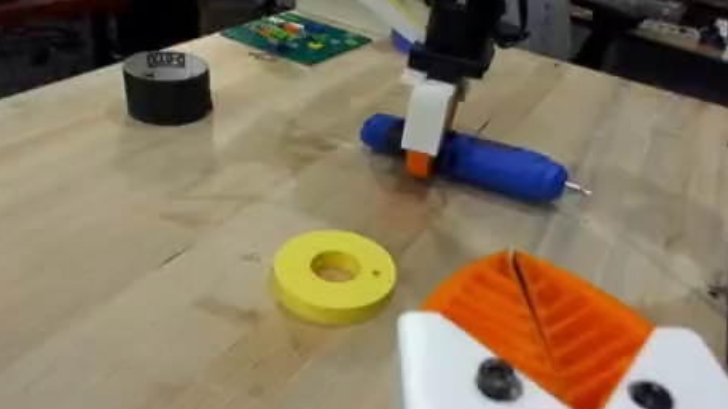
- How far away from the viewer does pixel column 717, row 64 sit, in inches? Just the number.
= 69.3
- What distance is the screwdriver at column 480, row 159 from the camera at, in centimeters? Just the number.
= 55.2
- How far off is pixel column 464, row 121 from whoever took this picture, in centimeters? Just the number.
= 70.8
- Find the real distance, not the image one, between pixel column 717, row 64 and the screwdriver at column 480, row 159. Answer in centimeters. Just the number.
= 158.5
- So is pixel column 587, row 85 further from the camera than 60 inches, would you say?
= Nope
